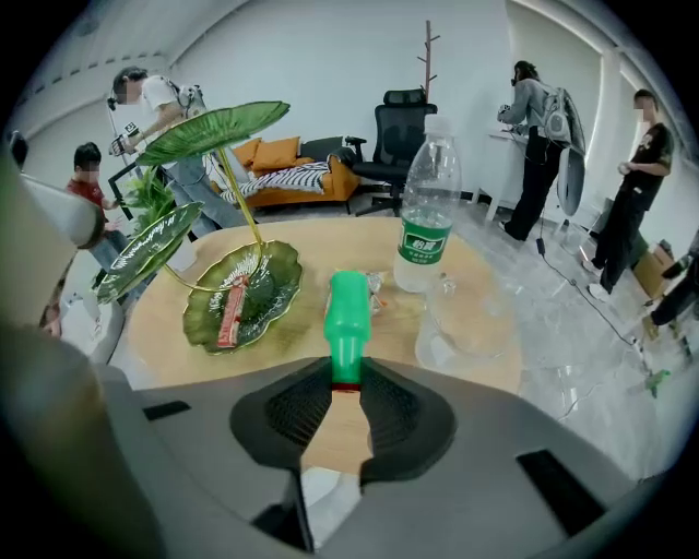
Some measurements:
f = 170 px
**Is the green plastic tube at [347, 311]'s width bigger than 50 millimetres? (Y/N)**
N

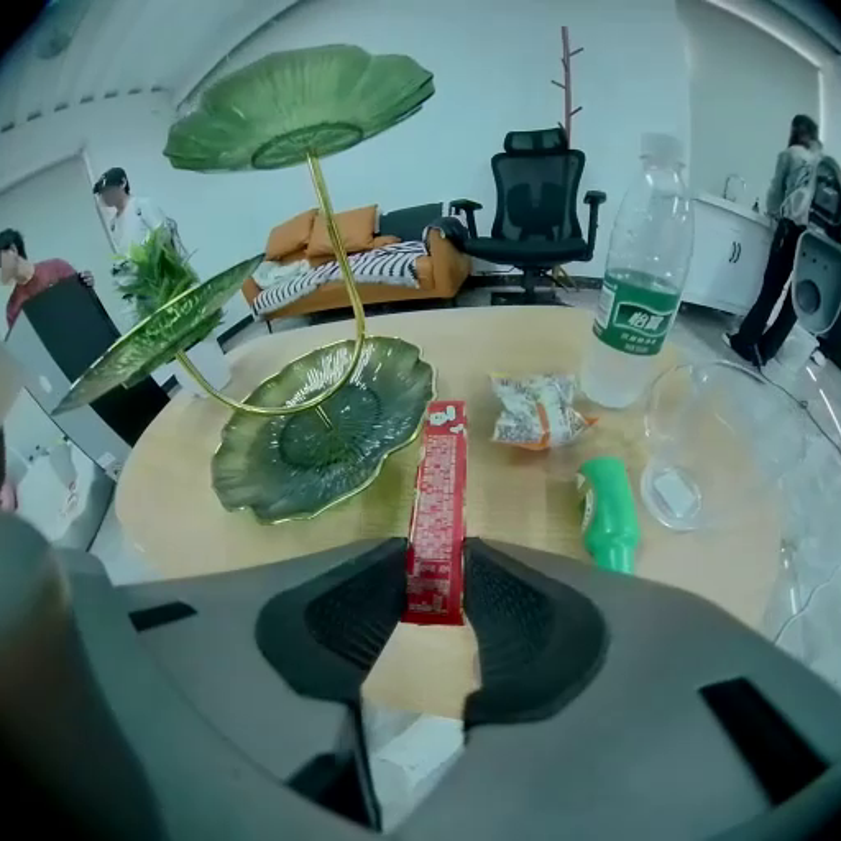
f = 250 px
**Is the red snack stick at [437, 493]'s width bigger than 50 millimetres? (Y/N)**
N

